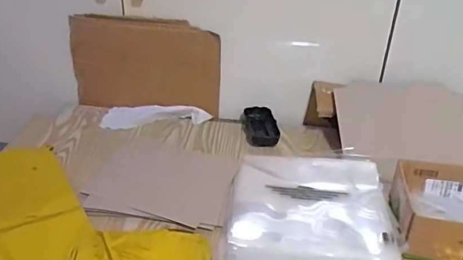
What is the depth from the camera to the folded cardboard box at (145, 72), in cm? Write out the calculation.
Opposite edges: (71, 57), (220, 68)
True size across the line of sight ≈ 27.9 cm
Size in the image = √((220 − 71)² + (68 − 57)²) = 149 px
Focal length ≈ 450 px
Depth = focal length × true size / size in the image = 450 × 27.9 / 149 = 84.3 cm
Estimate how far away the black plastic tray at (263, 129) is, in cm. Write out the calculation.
Opposite edges: (260, 106), (260, 147)
True size across the line of sight ≈ 7.3 cm
Size in the image = 147 − 106 = 41 px
Depth = focal length × true size / size in the image = 450 × 7.3 / 41 = 80.1 cm
